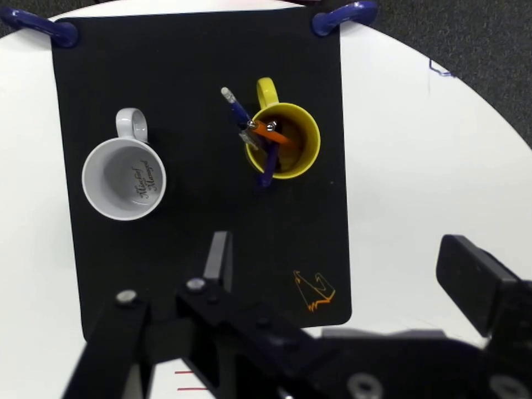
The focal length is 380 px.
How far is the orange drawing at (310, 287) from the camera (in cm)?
52.4
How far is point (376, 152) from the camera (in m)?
0.518
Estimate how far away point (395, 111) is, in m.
0.515
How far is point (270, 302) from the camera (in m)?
0.525
